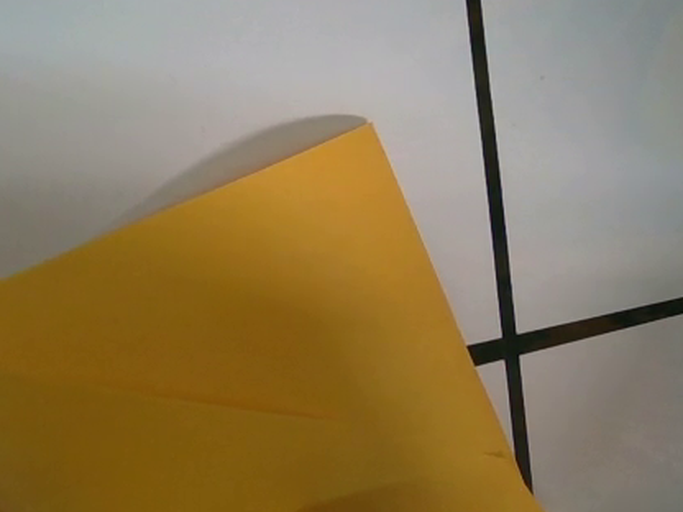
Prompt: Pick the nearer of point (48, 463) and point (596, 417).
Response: Point (48, 463).

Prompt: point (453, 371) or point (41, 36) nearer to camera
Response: Point (41, 36).

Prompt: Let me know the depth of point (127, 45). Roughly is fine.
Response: About 0.09m.

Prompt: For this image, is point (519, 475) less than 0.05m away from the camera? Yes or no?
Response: No.

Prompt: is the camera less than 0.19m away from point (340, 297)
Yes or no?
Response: Yes.

